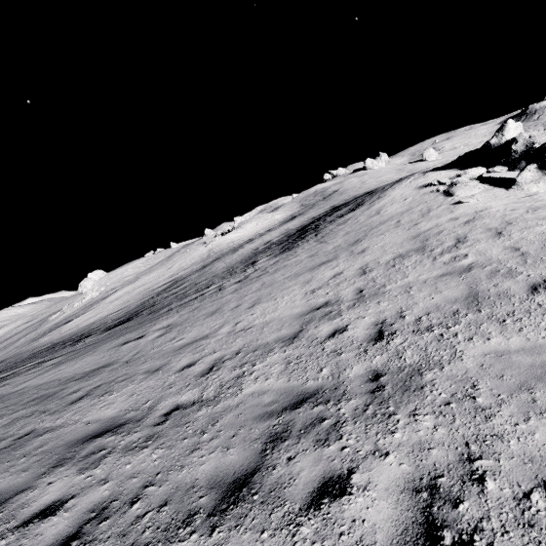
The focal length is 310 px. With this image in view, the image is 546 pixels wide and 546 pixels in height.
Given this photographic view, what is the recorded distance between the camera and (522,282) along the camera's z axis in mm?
6483

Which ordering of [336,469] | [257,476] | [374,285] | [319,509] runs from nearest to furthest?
[319,509] < [336,469] < [257,476] < [374,285]

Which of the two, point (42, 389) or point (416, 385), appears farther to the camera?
point (42, 389)

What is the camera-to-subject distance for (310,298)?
10.0 meters

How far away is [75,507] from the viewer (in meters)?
4.42

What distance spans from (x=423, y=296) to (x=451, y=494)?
515cm

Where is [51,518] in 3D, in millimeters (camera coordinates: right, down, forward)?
(-3035, 3365, 4355)

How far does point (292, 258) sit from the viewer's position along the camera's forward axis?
54.3ft

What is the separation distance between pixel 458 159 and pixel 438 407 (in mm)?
21230

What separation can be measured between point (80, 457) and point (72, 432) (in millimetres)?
1534

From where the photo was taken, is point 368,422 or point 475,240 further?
point 475,240

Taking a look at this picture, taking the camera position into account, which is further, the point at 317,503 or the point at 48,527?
the point at 48,527

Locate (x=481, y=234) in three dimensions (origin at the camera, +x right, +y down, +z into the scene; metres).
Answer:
(6.57, -1.21, 9.65)

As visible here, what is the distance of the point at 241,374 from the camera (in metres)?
6.91

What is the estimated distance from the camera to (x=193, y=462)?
4572 mm

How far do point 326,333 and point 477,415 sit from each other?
12.5 feet

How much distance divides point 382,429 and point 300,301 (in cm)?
619

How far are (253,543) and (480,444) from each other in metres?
2.63

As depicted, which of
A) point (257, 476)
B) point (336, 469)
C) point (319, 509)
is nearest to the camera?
point (319, 509)

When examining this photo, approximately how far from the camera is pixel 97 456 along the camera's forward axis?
18.3 ft

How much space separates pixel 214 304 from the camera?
14078 millimetres

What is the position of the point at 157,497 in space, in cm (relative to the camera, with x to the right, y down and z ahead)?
(-150, 293, 409)

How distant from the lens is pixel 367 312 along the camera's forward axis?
7.69m
